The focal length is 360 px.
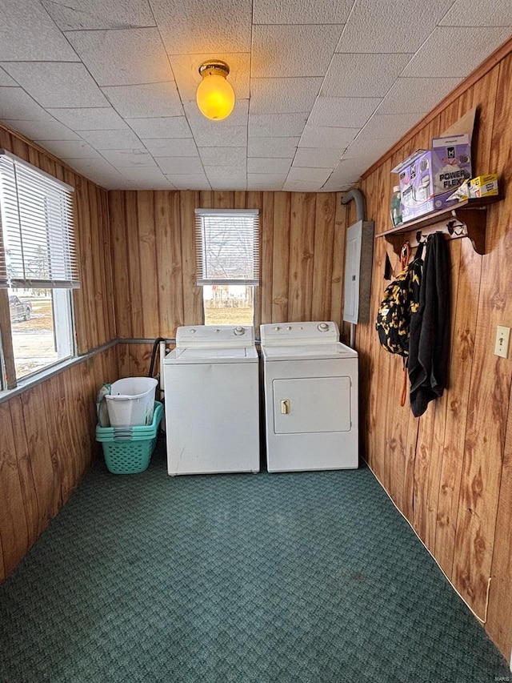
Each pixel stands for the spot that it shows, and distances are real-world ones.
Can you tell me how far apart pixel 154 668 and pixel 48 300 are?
198cm

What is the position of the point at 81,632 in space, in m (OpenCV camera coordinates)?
(-0.71, 1.17, 1.46)

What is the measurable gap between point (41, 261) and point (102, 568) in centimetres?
170

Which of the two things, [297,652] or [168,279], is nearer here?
[297,652]

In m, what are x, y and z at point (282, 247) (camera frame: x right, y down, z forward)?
(0.23, -0.83, 3.21)

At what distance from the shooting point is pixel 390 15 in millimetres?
1108

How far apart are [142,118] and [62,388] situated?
1.64 meters

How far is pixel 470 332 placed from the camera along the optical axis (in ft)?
4.97

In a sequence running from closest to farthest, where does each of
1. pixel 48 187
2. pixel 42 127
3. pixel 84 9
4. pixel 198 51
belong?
pixel 84 9, pixel 198 51, pixel 42 127, pixel 48 187

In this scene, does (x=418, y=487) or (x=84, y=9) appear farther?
(x=418, y=487)

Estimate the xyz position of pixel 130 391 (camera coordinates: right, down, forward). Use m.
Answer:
(-1.06, 0.42, 3.06)

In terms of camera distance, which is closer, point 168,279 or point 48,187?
point 48,187

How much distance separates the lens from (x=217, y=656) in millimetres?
1367

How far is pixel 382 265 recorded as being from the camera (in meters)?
2.49

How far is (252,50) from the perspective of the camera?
4.17 ft

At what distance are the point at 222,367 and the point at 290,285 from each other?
3.64 ft

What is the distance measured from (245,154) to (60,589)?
2.52 m

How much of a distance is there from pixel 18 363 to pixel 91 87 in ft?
4.49

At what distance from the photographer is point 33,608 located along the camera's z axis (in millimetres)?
1561

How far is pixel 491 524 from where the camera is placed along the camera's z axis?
141cm

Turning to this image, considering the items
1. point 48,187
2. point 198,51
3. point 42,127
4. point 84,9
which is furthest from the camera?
point 48,187

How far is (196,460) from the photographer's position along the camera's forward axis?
2.64 metres

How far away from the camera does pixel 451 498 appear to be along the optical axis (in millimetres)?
1670
